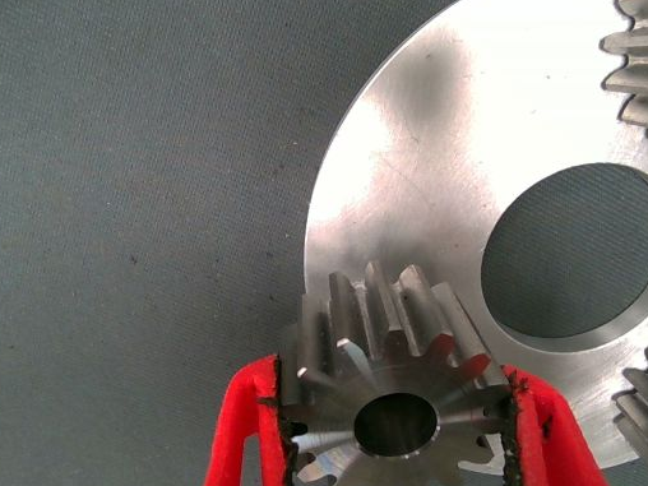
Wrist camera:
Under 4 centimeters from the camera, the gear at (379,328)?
Nope.
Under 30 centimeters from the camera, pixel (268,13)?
Yep.
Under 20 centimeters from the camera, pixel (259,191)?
Yep.
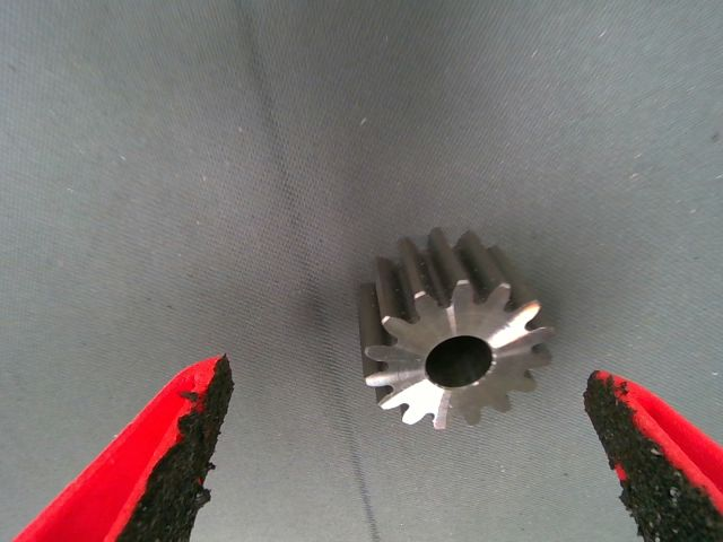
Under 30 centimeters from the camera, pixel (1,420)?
Yep.
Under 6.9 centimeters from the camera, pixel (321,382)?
Nope.
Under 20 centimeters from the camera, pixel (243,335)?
Yep.
